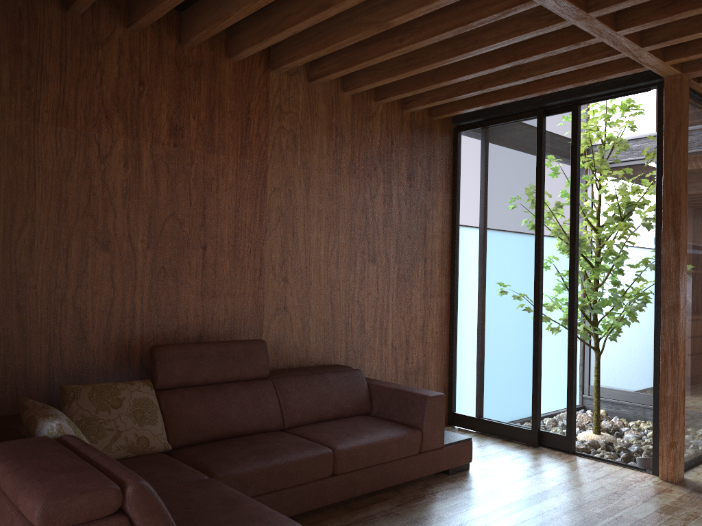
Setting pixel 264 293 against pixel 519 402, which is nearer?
pixel 264 293

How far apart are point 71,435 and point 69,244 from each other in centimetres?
110

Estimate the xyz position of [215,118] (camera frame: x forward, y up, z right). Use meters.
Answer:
(3.30, 0.80, -0.79)

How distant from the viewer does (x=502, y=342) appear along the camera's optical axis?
429 cm

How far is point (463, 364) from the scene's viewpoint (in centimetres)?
453

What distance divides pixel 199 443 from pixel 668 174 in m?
2.91

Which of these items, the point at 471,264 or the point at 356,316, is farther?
the point at 471,264

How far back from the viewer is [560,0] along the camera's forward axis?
2.57 m

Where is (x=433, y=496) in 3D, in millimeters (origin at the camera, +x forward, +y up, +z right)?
(3090, -1169, 369)

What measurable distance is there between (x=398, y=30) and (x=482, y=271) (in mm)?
1921

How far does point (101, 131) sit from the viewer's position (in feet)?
9.50

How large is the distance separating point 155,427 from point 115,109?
152 cm

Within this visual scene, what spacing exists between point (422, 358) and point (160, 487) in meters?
2.46

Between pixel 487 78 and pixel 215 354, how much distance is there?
7.61 feet

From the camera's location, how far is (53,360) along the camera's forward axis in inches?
108

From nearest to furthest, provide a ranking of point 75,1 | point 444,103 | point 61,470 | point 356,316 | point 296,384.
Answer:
1. point 61,470
2. point 75,1
3. point 296,384
4. point 356,316
5. point 444,103

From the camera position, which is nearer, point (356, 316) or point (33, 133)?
point (33, 133)

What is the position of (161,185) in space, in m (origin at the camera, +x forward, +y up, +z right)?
(3.09, 0.41, -1.02)

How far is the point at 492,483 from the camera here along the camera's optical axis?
330 cm

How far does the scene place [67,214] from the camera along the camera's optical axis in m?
2.79

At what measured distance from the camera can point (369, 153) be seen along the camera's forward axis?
13.4 ft

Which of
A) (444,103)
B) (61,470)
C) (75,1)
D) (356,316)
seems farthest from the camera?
(444,103)

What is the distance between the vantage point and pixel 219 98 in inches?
131
